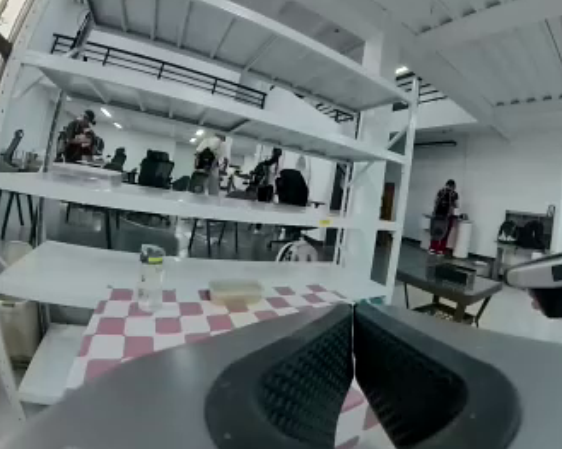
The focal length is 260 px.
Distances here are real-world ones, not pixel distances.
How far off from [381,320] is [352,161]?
6.537ft

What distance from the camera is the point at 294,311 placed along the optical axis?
84.1 cm

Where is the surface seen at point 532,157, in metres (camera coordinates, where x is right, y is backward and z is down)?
(4.336, -3.030, -1.049)

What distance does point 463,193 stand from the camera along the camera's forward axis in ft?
13.29

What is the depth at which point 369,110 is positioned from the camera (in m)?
1.88

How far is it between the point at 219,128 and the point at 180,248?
2015mm

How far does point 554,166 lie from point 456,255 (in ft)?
8.07

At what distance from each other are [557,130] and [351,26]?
4.29 m

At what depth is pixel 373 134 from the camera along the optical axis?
1896 mm

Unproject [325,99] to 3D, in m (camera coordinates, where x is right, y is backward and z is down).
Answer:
(0.305, -1.788, -0.943)

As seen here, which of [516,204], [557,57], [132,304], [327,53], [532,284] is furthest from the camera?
[516,204]

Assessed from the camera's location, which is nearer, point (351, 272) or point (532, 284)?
point (532, 284)

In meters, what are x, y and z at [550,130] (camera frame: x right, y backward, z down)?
(4.631, -2.708, -1.523)

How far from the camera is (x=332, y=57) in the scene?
1.12m

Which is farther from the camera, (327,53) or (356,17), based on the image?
(356,17)

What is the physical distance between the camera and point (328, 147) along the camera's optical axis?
1515mm

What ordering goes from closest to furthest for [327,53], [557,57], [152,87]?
[152,87]
[327,53]
[557,57]

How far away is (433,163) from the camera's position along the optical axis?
14.747ft

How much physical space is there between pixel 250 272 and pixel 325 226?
56.3 cm

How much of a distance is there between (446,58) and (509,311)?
310.8cm

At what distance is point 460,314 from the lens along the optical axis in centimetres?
138.2

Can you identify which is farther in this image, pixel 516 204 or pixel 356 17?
pixel 516 204

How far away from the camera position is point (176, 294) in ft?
2.81
